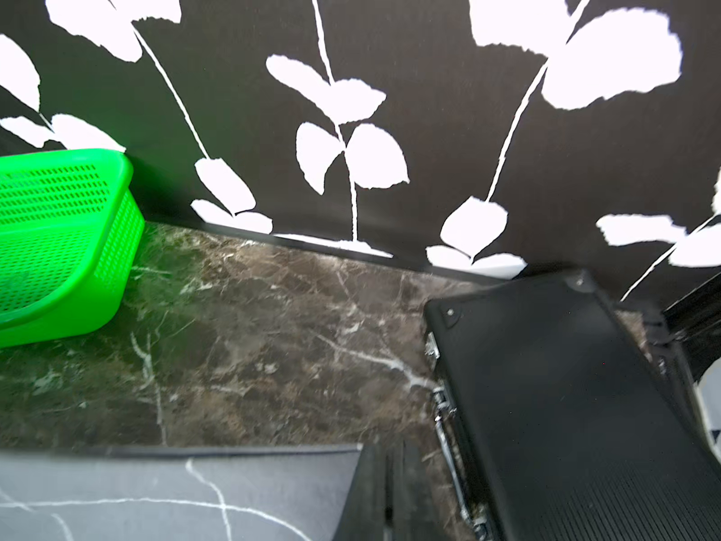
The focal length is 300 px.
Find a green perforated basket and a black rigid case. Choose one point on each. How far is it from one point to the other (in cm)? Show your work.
Green perforated basket: at (37, 244), depth ≈ 47.1 cm
Black rigid case: at (565, 412), depth ≈ 28.0 cm
Gap across the image ≈ 72.8 cm
Depth gap = 47.1 − 28.0 = 19.1 cm
Distance = √(gap across the image² + depth gap²) = √(72.8² + 19.1²) = 75.3 cm
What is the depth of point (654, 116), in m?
0.255
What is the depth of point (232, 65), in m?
0.296
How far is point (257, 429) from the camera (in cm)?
32.9
